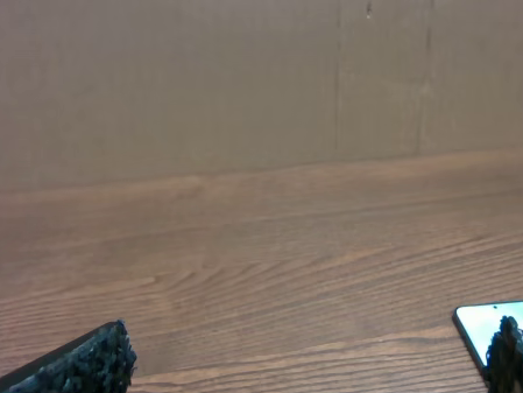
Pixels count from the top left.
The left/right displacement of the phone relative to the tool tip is 0.137 m right.
